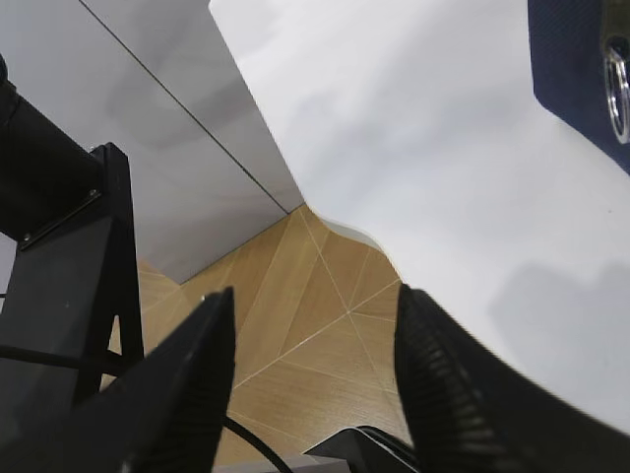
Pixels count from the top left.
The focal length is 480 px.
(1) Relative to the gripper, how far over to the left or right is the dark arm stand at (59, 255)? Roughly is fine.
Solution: Left by 8 in.
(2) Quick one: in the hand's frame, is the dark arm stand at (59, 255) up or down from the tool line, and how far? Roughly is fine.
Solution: Down by 5 in.
